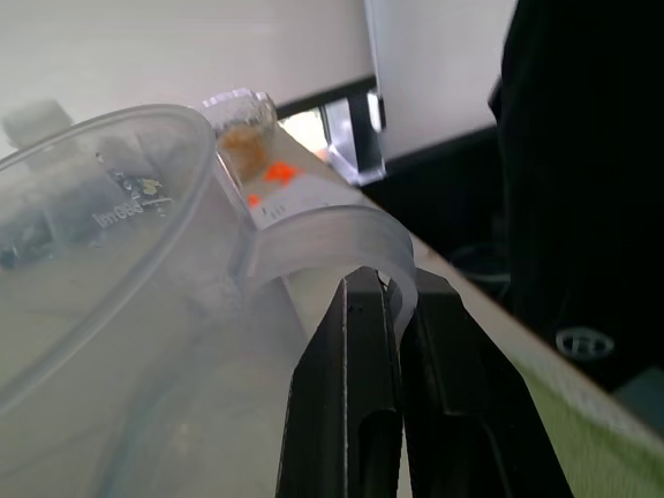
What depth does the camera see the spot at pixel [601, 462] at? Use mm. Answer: 207
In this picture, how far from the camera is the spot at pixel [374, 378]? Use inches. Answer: 2.4
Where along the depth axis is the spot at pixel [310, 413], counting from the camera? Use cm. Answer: 6.0
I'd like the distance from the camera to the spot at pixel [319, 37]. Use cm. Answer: 80.8
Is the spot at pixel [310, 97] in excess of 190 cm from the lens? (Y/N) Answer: N.
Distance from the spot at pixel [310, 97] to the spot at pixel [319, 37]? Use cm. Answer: 10.3
